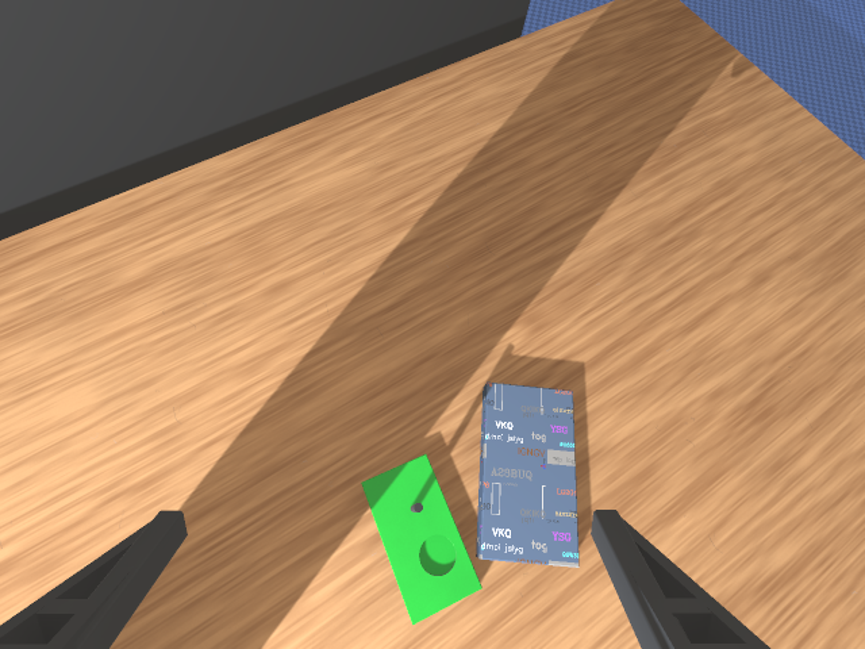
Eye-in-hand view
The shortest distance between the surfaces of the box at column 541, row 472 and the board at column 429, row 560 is 0.5 cm.
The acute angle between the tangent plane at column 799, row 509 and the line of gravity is 90°.
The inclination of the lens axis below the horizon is 67°.
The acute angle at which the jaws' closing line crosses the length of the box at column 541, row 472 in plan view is 85°.
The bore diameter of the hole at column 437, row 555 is 2.1 cm.
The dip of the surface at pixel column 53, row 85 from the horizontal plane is 90°.
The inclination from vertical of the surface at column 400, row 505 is 90°.
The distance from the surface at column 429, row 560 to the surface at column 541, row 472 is 8.2 cm.
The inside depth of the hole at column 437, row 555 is 0.4 cm.
